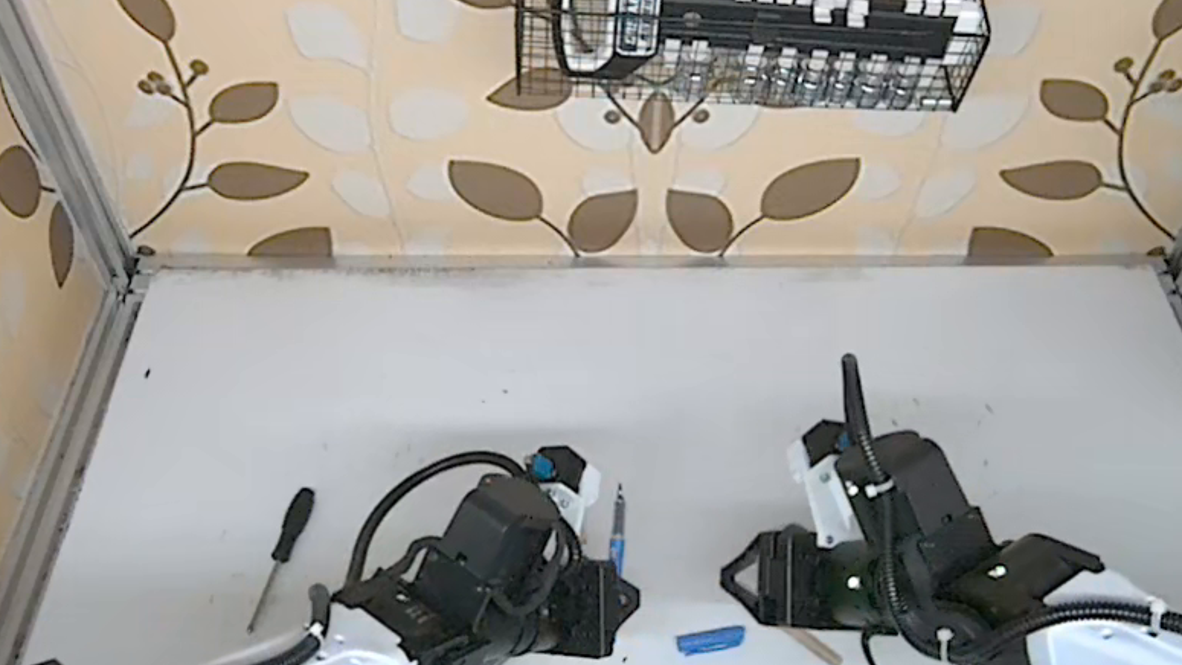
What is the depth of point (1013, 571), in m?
0.63
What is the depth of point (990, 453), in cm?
107.1
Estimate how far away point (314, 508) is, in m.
1.04
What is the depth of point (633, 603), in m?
0.86
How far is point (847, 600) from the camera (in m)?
0.74
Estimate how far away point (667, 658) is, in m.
0.94
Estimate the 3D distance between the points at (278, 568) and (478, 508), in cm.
38.0
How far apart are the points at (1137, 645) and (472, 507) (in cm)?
36.8
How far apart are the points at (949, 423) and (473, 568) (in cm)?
58.7
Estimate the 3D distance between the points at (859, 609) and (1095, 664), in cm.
19.4
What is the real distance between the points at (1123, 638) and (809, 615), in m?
0.24
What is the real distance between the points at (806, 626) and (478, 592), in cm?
24.0
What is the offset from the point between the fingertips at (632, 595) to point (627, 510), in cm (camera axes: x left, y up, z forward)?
0.4, 6.6, 0.1
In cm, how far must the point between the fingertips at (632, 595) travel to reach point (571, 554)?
13.0
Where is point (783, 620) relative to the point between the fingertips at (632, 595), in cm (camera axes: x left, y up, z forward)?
-9.8, 0.5, -11.0
